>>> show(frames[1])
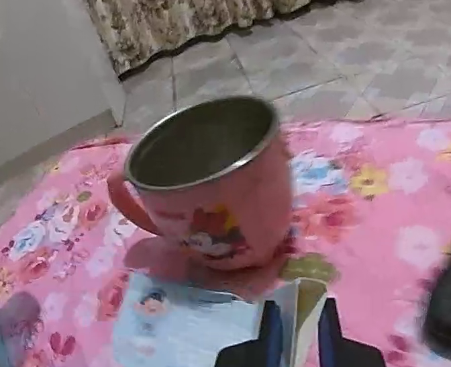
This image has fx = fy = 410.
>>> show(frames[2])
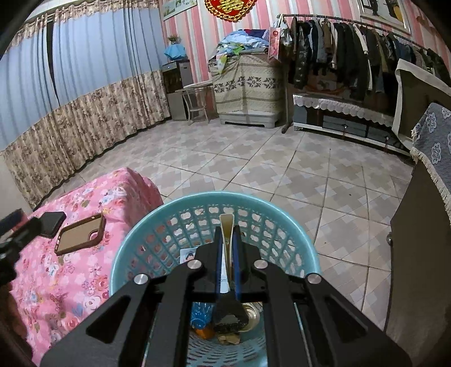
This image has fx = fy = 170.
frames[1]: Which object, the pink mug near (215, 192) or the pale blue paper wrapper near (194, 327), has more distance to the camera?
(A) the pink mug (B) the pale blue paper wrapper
B

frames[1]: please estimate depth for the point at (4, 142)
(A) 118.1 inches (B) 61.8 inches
B

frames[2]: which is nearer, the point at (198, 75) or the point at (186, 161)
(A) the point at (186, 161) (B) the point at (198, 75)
A

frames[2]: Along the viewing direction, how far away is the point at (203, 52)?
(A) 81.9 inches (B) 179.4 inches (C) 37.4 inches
A

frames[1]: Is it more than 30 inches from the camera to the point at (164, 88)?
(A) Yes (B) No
A

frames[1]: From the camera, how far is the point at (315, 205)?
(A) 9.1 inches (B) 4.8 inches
A

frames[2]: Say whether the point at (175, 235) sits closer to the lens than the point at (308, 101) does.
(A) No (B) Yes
B

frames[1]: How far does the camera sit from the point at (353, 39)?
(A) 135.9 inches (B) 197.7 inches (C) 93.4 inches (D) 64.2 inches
D

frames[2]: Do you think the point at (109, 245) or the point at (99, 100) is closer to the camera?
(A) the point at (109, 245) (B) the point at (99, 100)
A

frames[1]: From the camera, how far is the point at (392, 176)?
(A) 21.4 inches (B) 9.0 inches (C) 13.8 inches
B

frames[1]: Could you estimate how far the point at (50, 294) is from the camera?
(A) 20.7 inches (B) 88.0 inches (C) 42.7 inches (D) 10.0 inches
D

